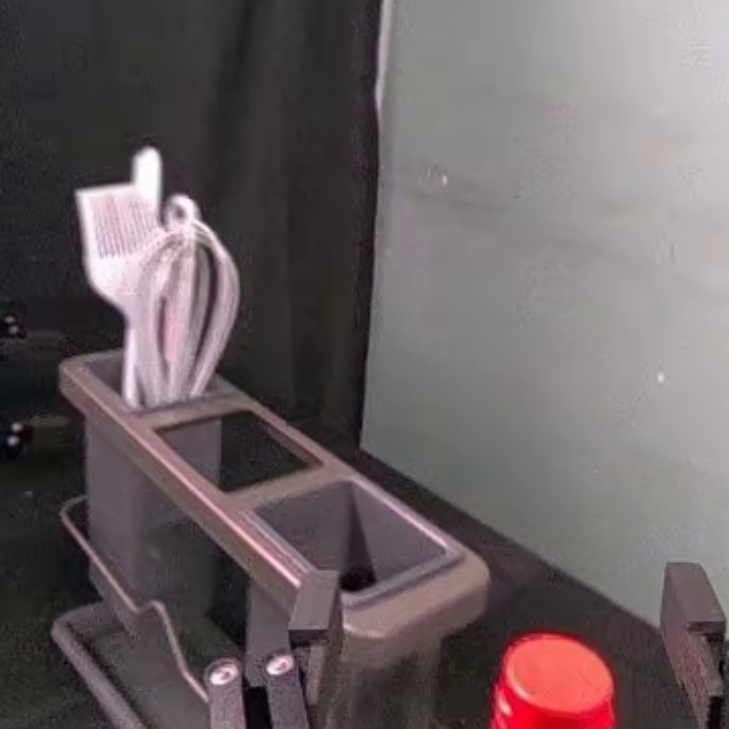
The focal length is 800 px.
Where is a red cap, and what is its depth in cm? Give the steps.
Location: (555, 693)
Edges: (495, 694), (612, 697)
Size in pixels = √((612 - 495)² + (697 - 694)²) = 117 px
Physical size ≈ 3.1 cm
Distance = focal length · physical size / size in pixels = 800 · 3.1 / 117 = 21.2 cm
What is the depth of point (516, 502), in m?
0.97
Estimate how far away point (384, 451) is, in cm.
111.8
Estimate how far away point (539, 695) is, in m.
0.21
